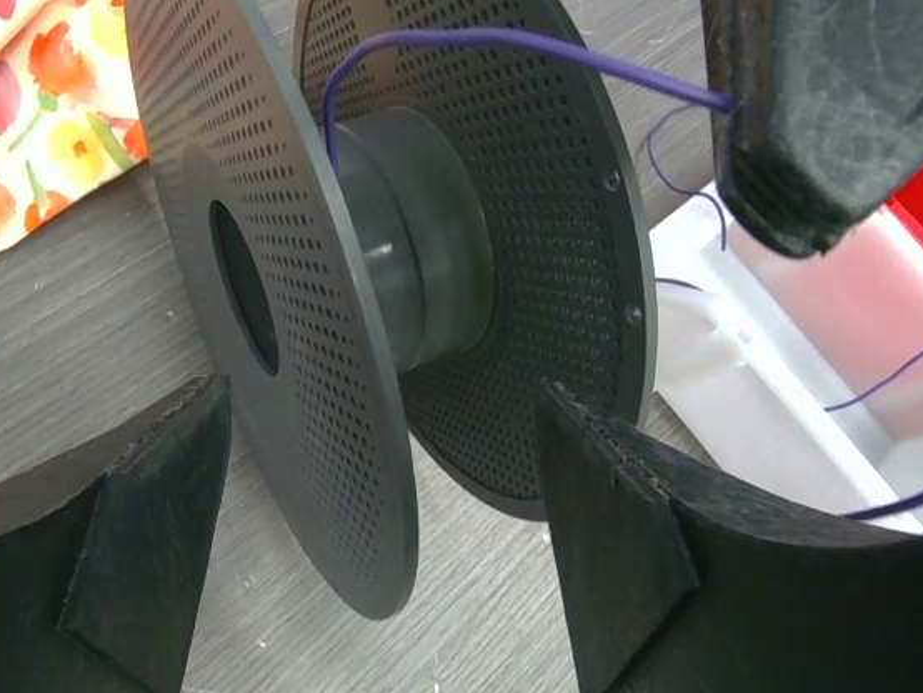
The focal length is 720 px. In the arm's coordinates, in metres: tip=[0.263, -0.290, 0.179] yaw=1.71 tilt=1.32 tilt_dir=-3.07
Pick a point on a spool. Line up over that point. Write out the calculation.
Spool: at (425, 282)
Going straight down, the gripper lands at: (302, 496)
Gap right in the picture ≈ 0.018 m
Gap up in the picture ≈ 0.042 m
Picture right, in the arm's axes = (cos(yaw), sin(yaw)) = (cos(1.71), sin(1.71)) = (-0.139, 0.990)
Picture up, in the arm's axes = (-sin(yaw), cos(yaw)) = (-0.990, -0.139)
Move = gap right × picture right + gap up × picture up = 0.018 × (-0.139, 0.990) + 0.042 × (-0.990, -0.139) = (-0.044, 0.012) m
Target = tip + move = (0.263, -0.290) + (-0.044, 0.012) = (0.219, -0.278) m
Length of the move = √((-0.044)² + 0.012²) = 0.046 m
Lined up to begin with (within 0.02 m)? 0.046 ≥ 0.02, so no
